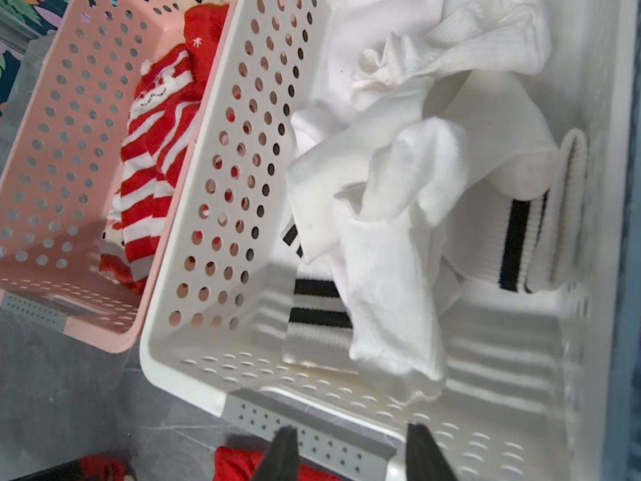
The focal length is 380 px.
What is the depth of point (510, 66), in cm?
21.8
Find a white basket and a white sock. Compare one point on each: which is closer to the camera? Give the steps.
White basket: at (515, 418), depth ~ 19.4 cm
White sock: at (493, 35), depth ~ 21.4 cm
Depths: 19.4 < 21.4
Answer: white basket
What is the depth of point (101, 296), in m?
0.31
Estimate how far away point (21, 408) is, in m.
0.36
